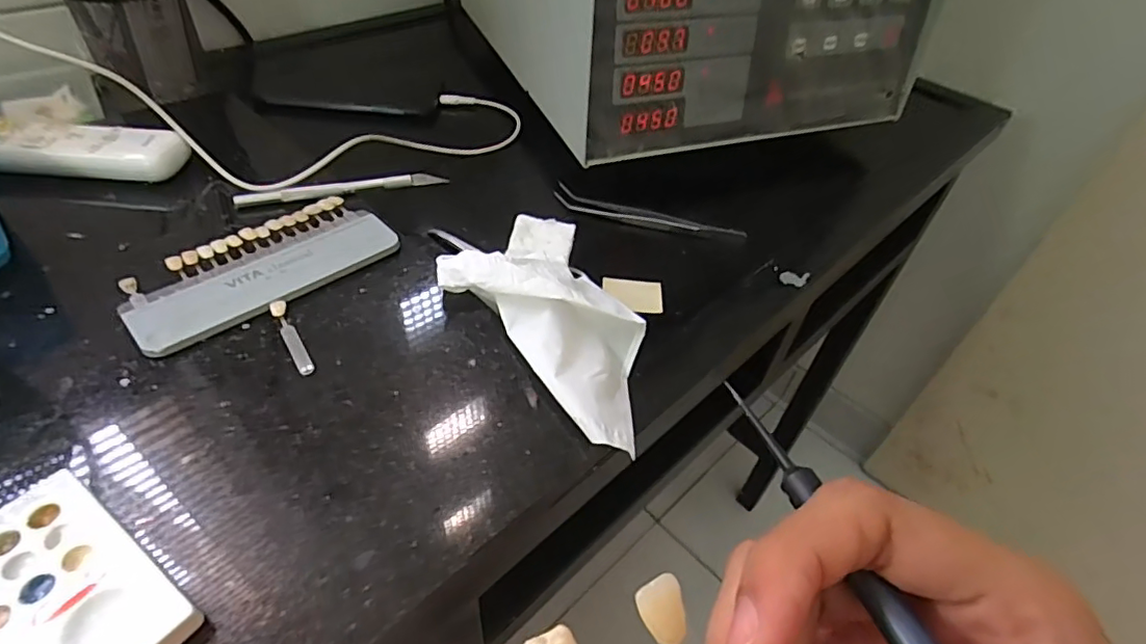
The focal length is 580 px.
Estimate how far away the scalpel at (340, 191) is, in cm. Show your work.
Edges: (232, 203), (443, 177)
True size across the line of sight ≈ 15.1 cm
Size in the image = √((443 - 232)² + (203 - 177)²) = 213 px
Distance from the camera = focal length · true size / size in the image = 580 · 15.1 / 213 = 41.1 cm
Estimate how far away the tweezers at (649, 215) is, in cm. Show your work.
Edges: (557, 187), (745, 238)
True size across the line of sight ≈ 15.1 cm
Size in the image = √((745 - 557)² + (238 - 187)²) = 195 px
Distance from the camera = focal length · true size / size in the image = 580 · 15.1 / 195 = 44.9 cm
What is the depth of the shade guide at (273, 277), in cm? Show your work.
Edges: (125, 328), (378, 216)
True size across the line of sight ≈ 16.6 cm
Size in the image = √((378 - 125)² + (328 - 216)²) = 277 px
Distance from the camera = focal length · true size / size in the image = 580 · 16.6 / 277 = 34.8 cm
